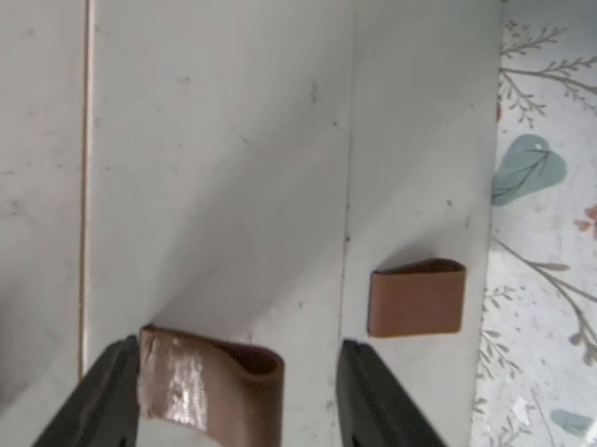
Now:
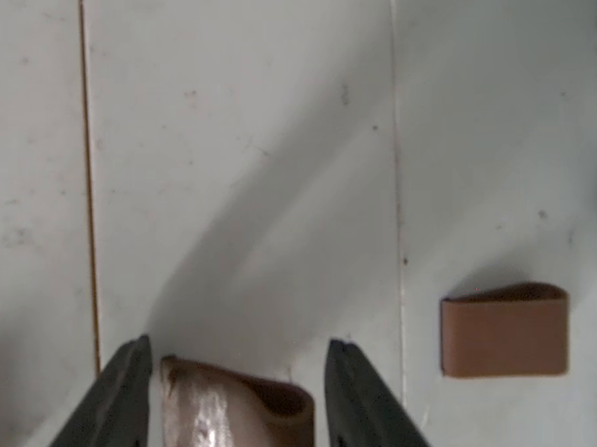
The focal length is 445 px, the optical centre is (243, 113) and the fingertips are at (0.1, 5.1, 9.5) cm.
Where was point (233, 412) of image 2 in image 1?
[208, 373]
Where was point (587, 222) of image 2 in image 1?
[479, 210]
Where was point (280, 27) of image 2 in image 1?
[265, 28]
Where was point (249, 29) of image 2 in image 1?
[240, 27]
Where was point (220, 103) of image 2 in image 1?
[210, 92]
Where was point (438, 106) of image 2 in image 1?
[383, 109]
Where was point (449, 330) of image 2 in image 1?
[376, 298]
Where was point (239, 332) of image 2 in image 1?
[211, 302]
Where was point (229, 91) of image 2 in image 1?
[219, 82]
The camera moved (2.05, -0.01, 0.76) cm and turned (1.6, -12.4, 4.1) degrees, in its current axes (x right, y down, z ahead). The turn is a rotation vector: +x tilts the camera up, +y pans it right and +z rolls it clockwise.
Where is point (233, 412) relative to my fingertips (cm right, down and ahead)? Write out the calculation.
Same point in image 1: (208, 373)
Lens distortion: small
With the camera's turn undone = (208, 373) rotated by (-1.6, 12.4, -4.1) degrees = (325, 391)
Parallax in x = 325 - 233 = 92 px
Pixels from centre = 325 - 243 = 82 px
Depth = (focal length × move right - pixels from centre × move ahead) / parallax = (445 × 2.05 - 82 × 0.76) / 92 = (912.25 - 62.32) / 92 = 849.93 / 92 = 9.2 cm
Right of the camera ≈ -0.2 cm
Down from the camera ≈ 5.8 cm
Offset = (right, down, depth) - fingertips = (-0.2, 5.8, 9.2) - (0.1, 5.1, 9.5) = (-0.3, 0.7, -0.3) cm
Would closing now pinch that exact spot? yes
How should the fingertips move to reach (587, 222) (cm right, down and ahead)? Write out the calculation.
Same point in image 1: (479, 210)
Lens distortion: small
With the camera's turn undone = (479, 210) rotated by (-1.6, 12.4, -4.1) degrees = (632, 216)
Parallax in x = 632 - 587 = 45 px
Pixels from centre = 632 - 243 = 389 px
Depth = (focal length × move right - pixels from centre × move ahead) / parallax = (445 × 2.05 - 389 × 0.76) / 45 = (912.25 - 295.64) / 45 = 616.61 / 45 = 13.7 cm
Right of the camera ≈ 10.6 cm
Down from the camera ≈ 3.2 cm
Offset = (right, down, depth) - fingertips = (10.6, 3.2, 13.7) - (0.1, 5.1, 9.5) = (10.5, -1.9, 4.2) cm
Would closing now pinch that exact spot? no
